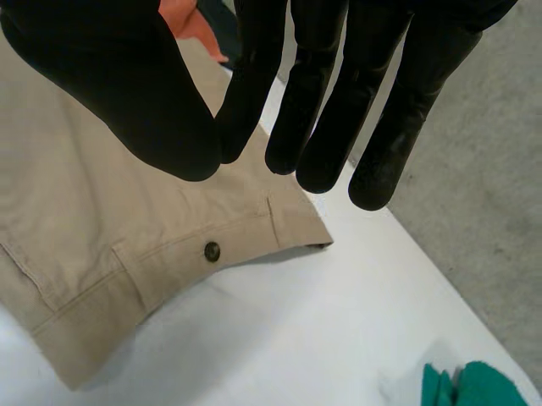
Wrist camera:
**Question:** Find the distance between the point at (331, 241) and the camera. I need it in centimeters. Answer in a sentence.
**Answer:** In this image, the depth of the point at (331, 241) is roughly 43.0 centimeters.

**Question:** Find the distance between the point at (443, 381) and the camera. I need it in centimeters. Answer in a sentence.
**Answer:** In this image, the depth of the point at (443, 381) is roughly 39.3 centimeters.

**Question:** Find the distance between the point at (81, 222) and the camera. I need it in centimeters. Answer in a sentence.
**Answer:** In this image, the depth of the point at (81, 222) is roughly 26.1 centimeters.

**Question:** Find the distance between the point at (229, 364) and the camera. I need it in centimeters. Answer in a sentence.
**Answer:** In this image, the depth of the point at (229, 364) is roughly 26.1 centimeters.

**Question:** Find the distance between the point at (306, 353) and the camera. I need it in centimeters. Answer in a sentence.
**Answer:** In this image, the depth of the point at (306, 353) is roughly 31.3 centimeters.

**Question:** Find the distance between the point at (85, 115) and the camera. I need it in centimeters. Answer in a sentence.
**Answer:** In this image, the depth of the point at (85, 115) is roughly 32.7 centimeters.

